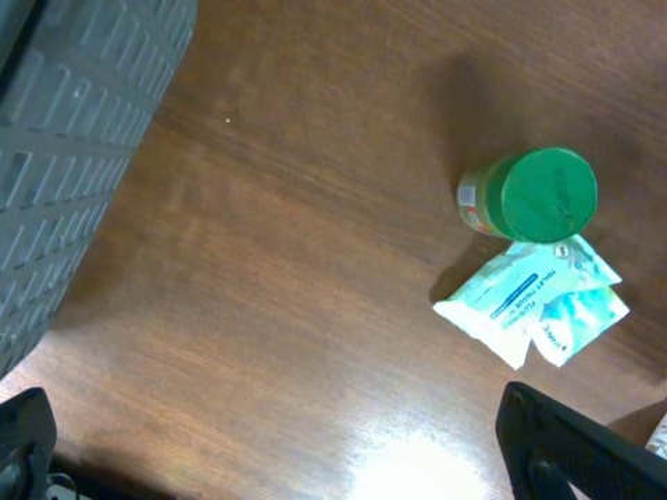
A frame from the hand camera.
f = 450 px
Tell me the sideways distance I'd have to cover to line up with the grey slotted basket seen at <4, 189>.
Left by 11.1 centimetres.
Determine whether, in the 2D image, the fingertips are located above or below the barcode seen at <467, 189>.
Below.
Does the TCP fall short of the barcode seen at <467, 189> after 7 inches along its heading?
Yep.
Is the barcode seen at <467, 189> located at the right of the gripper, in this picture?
Yep.
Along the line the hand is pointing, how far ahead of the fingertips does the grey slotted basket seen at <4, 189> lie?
Roughly 10.3 centimetres.
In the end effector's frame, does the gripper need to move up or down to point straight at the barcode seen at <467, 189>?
Down.
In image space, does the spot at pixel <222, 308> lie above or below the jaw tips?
Above.
